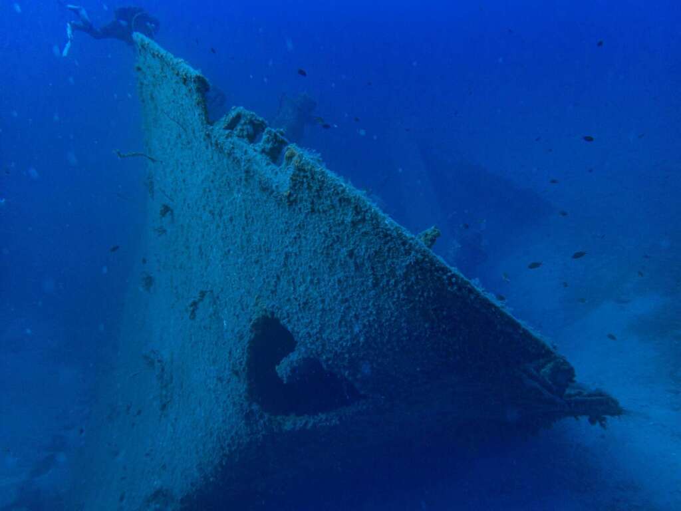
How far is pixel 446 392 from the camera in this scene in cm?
324

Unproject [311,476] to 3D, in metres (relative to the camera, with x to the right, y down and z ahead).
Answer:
(-0.34, 2.57, 4.43)

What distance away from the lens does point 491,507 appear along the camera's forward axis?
15.4ft

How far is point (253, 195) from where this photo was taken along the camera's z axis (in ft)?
11.2

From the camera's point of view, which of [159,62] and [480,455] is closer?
[159,62]

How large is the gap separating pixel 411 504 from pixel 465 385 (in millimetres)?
2707

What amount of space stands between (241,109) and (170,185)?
2.18m

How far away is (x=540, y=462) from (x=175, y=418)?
4.93 m

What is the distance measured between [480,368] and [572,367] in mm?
830

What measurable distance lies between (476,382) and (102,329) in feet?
53.4

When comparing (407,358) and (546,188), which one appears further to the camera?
(546,188)

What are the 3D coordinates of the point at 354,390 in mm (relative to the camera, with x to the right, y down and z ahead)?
(147, 1383, 3895)

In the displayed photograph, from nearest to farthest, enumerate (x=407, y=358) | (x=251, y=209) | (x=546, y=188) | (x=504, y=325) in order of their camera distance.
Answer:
(x=504, y=325) < (x=407, y=358) < (x=251, y=209) < (x=546, y=188)

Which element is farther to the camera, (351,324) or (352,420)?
(352,420)

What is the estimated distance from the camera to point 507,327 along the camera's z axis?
2326mm

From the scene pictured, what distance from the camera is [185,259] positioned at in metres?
5.17

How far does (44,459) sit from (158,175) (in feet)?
36.4

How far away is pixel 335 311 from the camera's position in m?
3.16

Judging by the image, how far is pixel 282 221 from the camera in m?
3.19

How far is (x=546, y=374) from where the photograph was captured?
3.16 m

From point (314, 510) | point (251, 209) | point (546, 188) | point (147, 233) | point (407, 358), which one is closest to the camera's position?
point (407, 358)

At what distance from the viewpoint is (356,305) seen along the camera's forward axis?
9.79 feet

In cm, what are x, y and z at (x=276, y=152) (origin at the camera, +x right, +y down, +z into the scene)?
(-57, -92, 341)
